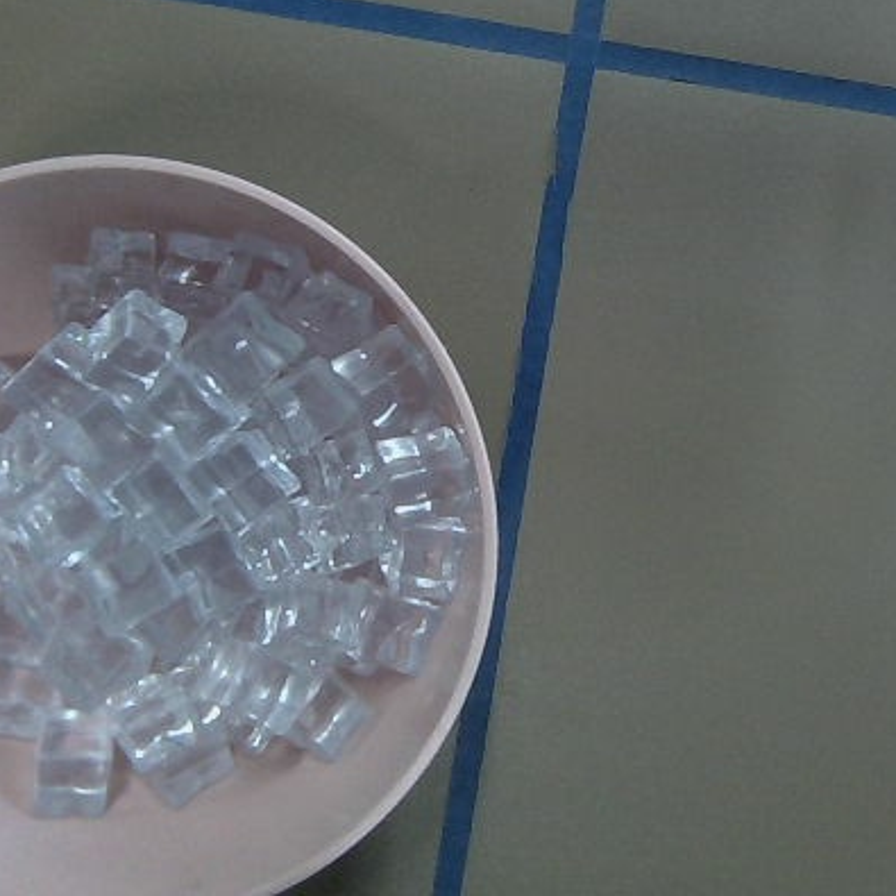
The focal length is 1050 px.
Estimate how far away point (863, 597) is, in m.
0.37
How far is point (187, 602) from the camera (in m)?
0.31
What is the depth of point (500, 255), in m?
0.37
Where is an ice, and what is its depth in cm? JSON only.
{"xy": [75, 747], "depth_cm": 31.3}
